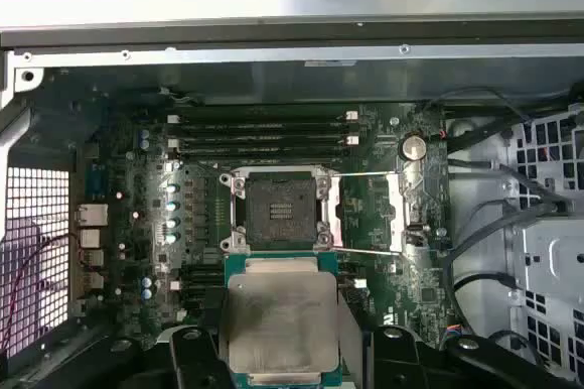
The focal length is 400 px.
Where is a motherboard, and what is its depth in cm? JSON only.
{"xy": [202, 184], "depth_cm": 33.9}
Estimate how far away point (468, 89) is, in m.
0.302
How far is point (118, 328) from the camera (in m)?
0.332
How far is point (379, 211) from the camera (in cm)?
33.6
